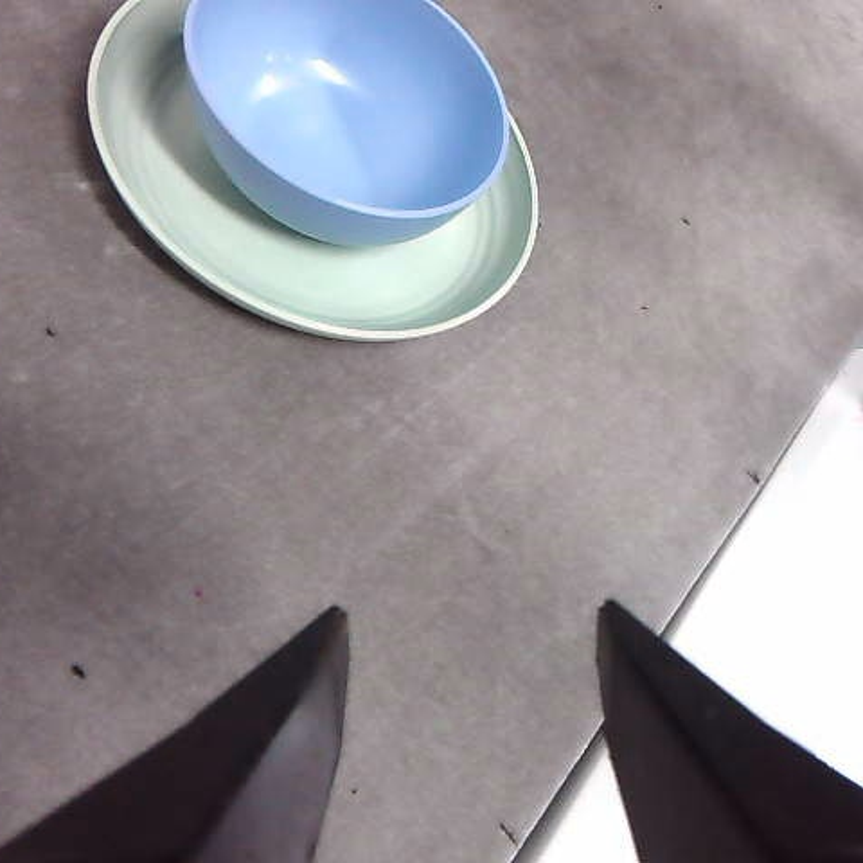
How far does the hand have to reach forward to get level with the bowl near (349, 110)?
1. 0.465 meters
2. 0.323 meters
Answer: 2.
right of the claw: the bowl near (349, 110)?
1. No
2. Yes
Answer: 1.
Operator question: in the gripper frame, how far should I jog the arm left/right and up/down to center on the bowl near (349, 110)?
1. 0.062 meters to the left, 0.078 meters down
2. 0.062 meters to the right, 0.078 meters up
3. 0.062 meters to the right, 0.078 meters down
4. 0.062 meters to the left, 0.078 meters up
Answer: 4.
